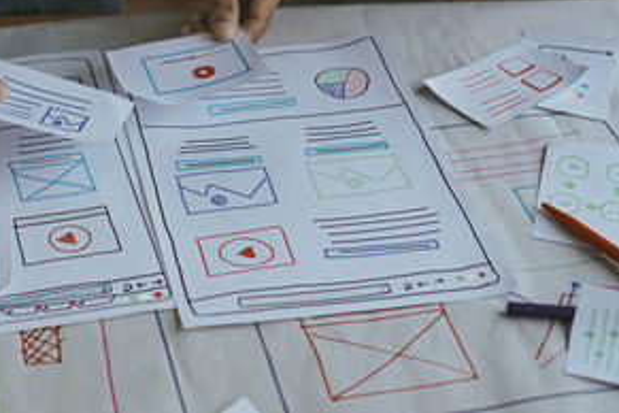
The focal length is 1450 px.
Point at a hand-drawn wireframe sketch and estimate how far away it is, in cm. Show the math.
Pixel: (315, 203)
Endpoints: (145, 182), (469, 216)
Span in the image = √((469 - 145)² + (216 - 182)²) = 326 px
Actual span ≈ 20.7 cm
Distance from the camera = focal length · actual span / span in the image = 1450 · 20.7 / 326 = 92.1 cm
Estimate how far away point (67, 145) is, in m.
0.980
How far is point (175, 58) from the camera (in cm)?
105.0
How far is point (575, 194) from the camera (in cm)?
92.5
